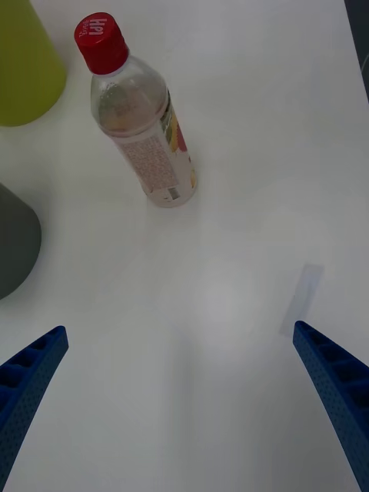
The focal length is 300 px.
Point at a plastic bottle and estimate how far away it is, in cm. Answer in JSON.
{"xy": [143, 131], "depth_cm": 24.7}
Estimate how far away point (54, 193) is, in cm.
41.2
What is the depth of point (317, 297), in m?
0.308
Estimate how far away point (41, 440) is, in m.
0.318
